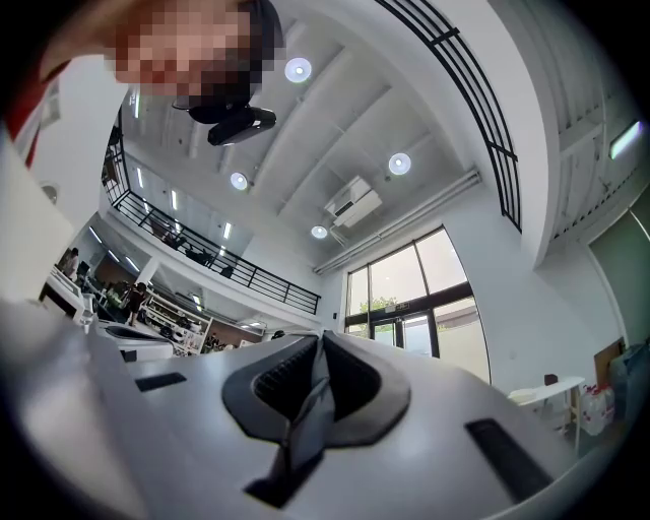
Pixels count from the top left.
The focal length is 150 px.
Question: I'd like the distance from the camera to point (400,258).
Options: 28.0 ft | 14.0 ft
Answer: 14.0 ft

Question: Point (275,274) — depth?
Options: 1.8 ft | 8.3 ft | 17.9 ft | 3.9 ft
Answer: 17.9 ft

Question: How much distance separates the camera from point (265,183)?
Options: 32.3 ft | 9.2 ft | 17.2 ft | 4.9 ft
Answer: 17.2 ft

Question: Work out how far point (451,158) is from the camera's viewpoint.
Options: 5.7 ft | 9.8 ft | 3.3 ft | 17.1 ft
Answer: 9.8 ft

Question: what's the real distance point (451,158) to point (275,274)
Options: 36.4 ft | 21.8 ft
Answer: 21.8 ft

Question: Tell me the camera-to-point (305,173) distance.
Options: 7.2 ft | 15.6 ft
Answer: 15.6 ft

